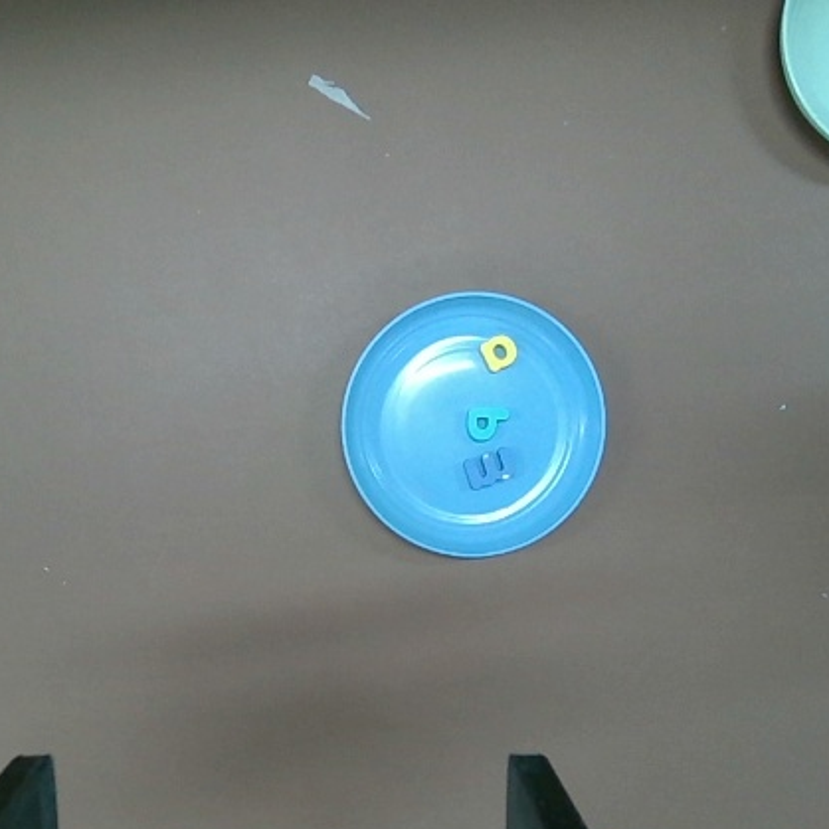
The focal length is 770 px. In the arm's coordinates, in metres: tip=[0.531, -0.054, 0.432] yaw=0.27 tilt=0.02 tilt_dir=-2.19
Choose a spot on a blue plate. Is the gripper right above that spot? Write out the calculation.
Blue plate: pixel (469, 454)
Going straight down, the gripper lands at: (330, 506)
Offset right in the picture ≈ 0.108 m
Offset up in the picture ≈ 0.040 m
Picture right, in the arm's axes = (cos(yaw), sin(yaw)) = (cos(0.27), sin(0.27)) = (0.964, 0.267)
Picture up, in the arm's axes = (-sin(yaw), cos(yaw)) = (-0.267, 0.964)
Move = offset right × picture right + offset up × picture up = 0.108 × (0.964, 0.267) + 0.040 × (-0.267, 0.964) = (0.093, 0.067) m
Target = tip + move = (0.531, -0.054) + (0.093, 0.067) = (0.624, 0.013) m
Distance to move = √(0.093² + 0.067²) = 0.115 m
Lined up (within 0.02 m)? 0.115 ≥ 0.02, so no
